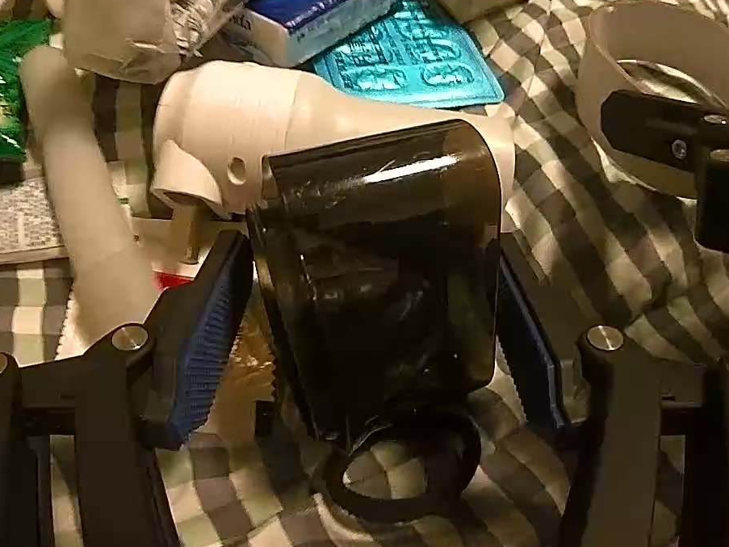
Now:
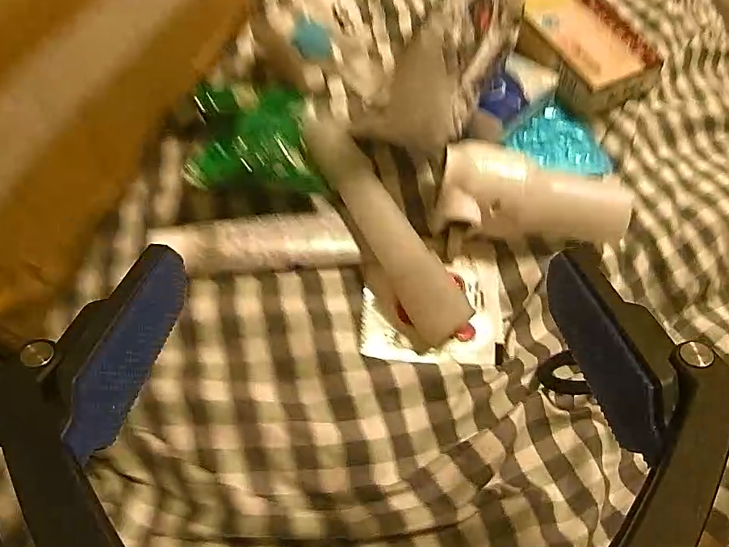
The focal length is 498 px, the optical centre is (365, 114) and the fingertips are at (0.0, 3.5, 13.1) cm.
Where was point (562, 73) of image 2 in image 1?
out of view
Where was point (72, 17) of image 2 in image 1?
out of view
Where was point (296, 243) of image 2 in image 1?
out of view
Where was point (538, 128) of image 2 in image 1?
[380, 38]
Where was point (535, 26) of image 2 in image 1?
out of view
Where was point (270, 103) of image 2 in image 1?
out of view
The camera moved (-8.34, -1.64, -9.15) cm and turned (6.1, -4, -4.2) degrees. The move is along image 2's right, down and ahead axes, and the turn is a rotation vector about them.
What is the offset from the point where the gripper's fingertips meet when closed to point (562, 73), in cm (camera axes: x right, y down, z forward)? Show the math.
Same point in image 1: out of view, so can't triangulate
Estimated depth ≈ 30.7 cm
Right of the camera ≈ 12.9 cm
Down from the camera ≈ -2.7 cm
Offset = (right, down, depth) − fingertips = (12.9, -2.7, 30.7) − (0.0, 3.5, 13.1) = (12.9, -6.2, 17.6) cm
Between the fingers? no
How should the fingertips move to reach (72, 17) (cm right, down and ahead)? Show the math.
Same point in image 1: out of view, so can't triangulate
Estimated depth ≈ 13.4 cm
Right of the camera ≈ -9.1 cm
Down from the camera ≈ -3.0 cm
Offset = (right, down, depth) − fingertips = (-9.1, -3.0, 13.4) − (0.0, 3.5, 13.1) = (-9.1, -6.5, 0.3) cm
Between the fingers? no
